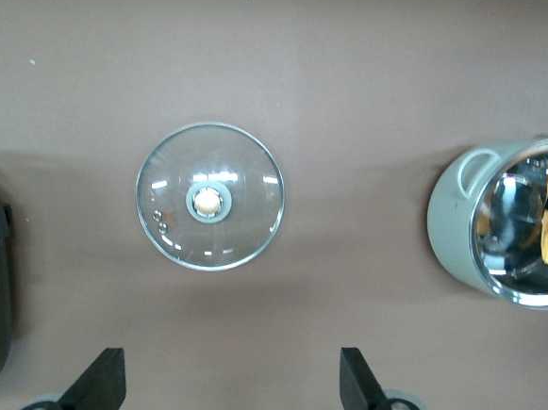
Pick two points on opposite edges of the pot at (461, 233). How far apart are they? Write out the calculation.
Real span ≈ 21.2 cm
Opposite edges: (490, 144), (490, 294)
Span in the image = 294 − 144 = 150 px
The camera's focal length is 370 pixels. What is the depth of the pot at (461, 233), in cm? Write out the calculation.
Distance = focal length × real span / span in the image = 370 × 21.2 / 150 = 52.3 cm
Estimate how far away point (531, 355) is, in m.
0.67
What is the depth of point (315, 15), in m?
0.57
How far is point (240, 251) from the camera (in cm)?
61.0
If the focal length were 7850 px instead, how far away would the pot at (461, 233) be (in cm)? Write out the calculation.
Distance = focal length × real span / span in the image = 7850 × 21.2 / 150 = 1109.5 cm
